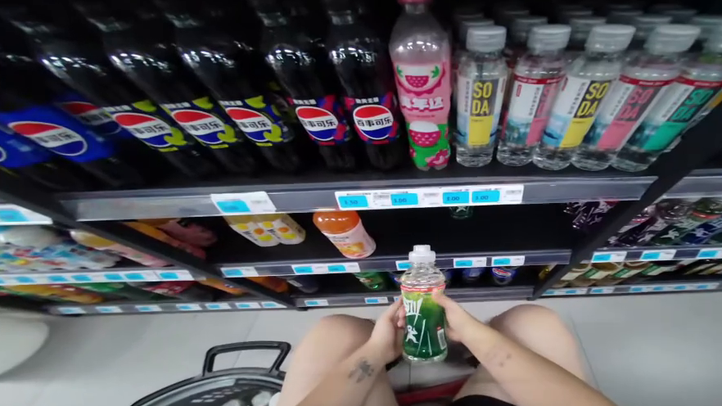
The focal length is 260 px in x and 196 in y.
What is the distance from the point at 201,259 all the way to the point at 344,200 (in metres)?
0.52

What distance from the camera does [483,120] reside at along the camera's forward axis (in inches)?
12.85

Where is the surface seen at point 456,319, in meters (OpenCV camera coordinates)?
(0.133, 0.227, 0.335)

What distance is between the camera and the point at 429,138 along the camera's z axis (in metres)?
0.35

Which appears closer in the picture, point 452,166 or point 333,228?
point 452,166

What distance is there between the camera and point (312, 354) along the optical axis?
1.321 feet

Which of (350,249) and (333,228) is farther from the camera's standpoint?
(350,249)

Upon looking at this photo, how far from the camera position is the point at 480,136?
1.138 ft

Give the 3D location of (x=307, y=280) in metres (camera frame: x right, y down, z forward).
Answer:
(-0.173, 0.345, 0.930)

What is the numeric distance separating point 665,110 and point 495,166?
0.704ft

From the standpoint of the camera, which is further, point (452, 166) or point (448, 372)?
point (448, 372)

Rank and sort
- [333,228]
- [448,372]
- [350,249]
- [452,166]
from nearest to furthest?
[452,166], [333,228], [350,249], [448,372]

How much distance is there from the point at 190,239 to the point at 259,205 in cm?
39.2

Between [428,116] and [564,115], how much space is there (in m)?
0.17

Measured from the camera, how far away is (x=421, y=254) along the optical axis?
37.5 cm

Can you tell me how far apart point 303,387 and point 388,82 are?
0.55m

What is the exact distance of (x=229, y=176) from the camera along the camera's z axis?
0.49 meters

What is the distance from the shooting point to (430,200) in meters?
0.38

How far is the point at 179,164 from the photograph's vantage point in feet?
1.57

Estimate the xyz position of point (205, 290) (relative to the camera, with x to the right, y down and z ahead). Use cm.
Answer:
(-51.7, 41.2, 106.0)

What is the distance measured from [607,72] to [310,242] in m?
0.77

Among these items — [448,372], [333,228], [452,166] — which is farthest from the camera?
[448,372]

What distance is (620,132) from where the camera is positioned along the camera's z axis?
10.58 inches
